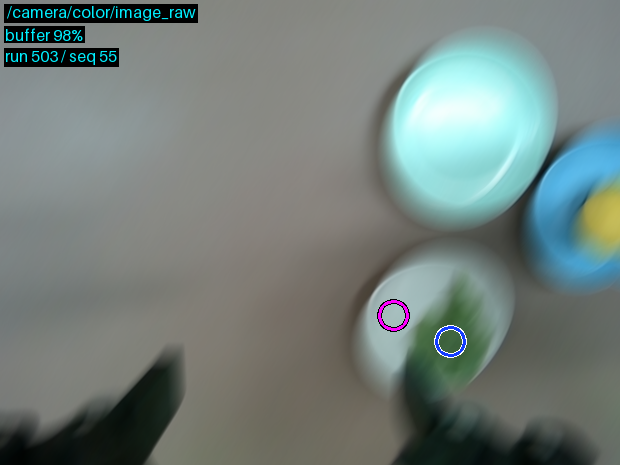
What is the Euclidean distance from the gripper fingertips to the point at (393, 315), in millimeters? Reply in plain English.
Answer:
Distance from the claw tips to the point at (393, 315) is estimated at 353 millimetres.
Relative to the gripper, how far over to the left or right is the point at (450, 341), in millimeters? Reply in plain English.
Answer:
Relative to the jaws, the side-to-side position of the point at (450, 341) is 193 millimetres to the right.
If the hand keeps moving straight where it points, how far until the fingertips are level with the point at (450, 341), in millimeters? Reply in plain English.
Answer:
The forward offset of the point at (450, 341) from the gripper's fingertips along the gripper's axis is 328 millimetres.
